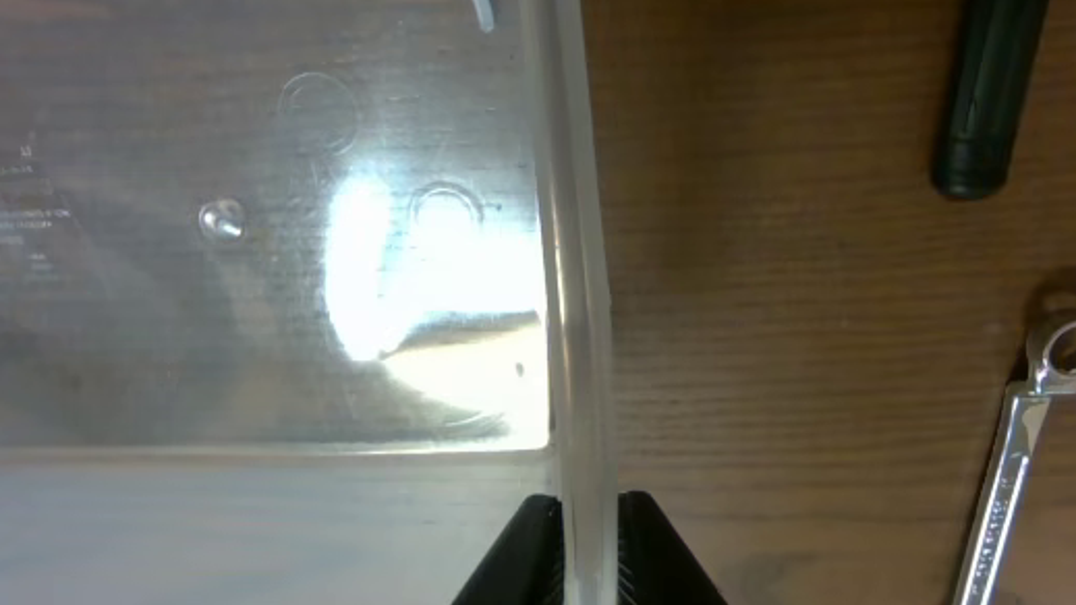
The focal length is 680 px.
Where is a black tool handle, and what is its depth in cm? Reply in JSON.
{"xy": [992, 102], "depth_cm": 15.2}
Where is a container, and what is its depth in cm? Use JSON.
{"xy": [264, 280], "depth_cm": 18.9}
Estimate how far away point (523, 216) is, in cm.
17.8
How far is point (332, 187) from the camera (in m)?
0.18
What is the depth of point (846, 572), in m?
0.24
